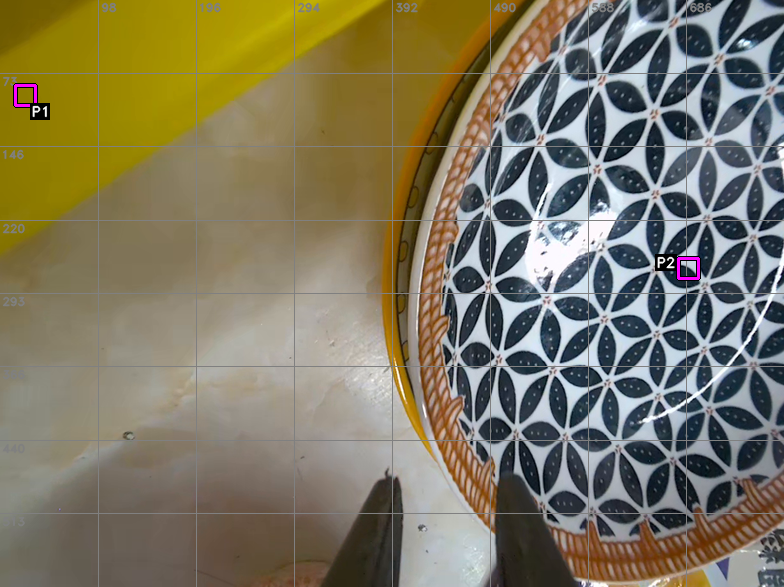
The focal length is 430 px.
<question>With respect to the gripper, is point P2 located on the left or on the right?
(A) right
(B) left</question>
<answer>A</answer>
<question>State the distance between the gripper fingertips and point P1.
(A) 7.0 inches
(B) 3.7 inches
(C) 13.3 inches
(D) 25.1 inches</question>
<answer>B</answer>
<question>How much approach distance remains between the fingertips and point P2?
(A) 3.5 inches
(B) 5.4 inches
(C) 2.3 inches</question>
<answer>A</answer>
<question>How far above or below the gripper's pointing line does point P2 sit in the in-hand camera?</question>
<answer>up: 0.4 inches</answer>
